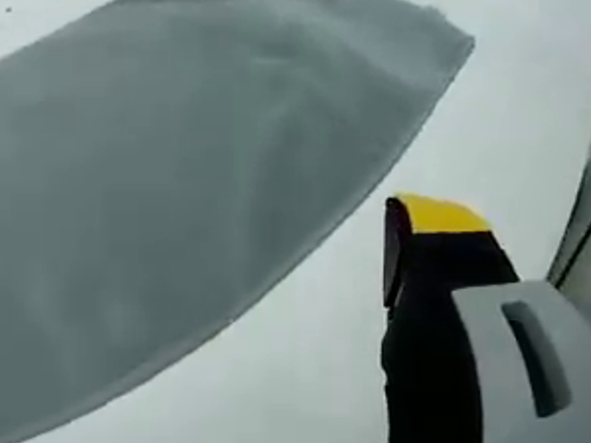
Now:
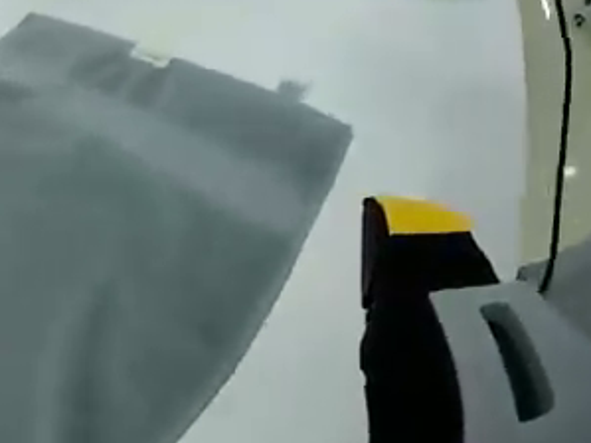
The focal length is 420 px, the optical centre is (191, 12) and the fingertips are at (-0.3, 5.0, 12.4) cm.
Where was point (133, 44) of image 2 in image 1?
out of view
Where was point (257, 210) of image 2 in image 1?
[401, 82]
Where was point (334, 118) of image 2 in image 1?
[464, 32]
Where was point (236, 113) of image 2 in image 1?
[394, 21]
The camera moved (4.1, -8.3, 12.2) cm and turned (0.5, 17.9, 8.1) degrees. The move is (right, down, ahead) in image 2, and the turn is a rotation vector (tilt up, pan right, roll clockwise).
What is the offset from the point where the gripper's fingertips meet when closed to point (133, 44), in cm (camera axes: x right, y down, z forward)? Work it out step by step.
Match in image 1: out of view, so can't triangulate
Depth by eye ≈ 38.6 cm
Right of the camera = (x - centre x) × depth / focal length = (133 - 191) × 38.6 / 420 = -5.3 cm
Down from the camera = (y - centre y) × depth / focal length = (44 - 12) × 38.6 / 420 = 2.9 cm
Offset = (right, down, depth) - fingertips = (-5.3, 2.9, 38.6) - (-0.3, 5.0, 12.4) = (-5.0, -2.1, 26.2) cm
Would closing now pinch that exact spot? no
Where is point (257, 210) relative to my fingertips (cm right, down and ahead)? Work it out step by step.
Match in image 1: (401, 82)
Lens distortion: too large to triangulate
Depth by eye ≈ 23.8 cm
Right of the camera ≈ 4.1 cm
Down from the camera ≈ 12.3 cm
Offset = (right, down, depth) - fingertips = (4.1, 12.3, 23.8) - (-0.3, 5.0, 12.4) = (4.4, 7.3, 11.4) cm
Would closing now pinch that exact spot? no
